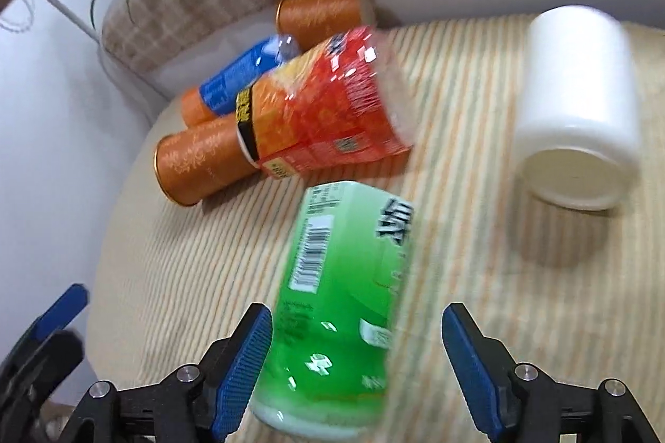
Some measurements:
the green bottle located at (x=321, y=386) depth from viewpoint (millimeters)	118
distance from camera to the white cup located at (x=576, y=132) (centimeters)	10
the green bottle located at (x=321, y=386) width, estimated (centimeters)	5
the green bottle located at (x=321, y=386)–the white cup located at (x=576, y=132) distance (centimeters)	14
